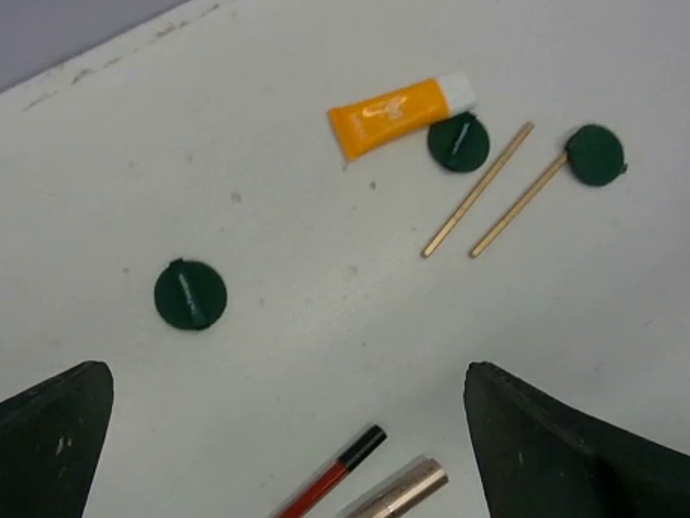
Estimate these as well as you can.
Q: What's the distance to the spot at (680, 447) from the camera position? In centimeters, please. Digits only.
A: 47.7
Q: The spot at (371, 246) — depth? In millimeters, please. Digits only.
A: 465
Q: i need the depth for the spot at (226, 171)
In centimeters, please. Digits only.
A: 45.6
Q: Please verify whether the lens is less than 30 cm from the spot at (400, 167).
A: no
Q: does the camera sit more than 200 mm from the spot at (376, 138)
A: yes
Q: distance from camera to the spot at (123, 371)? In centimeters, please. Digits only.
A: 40.6
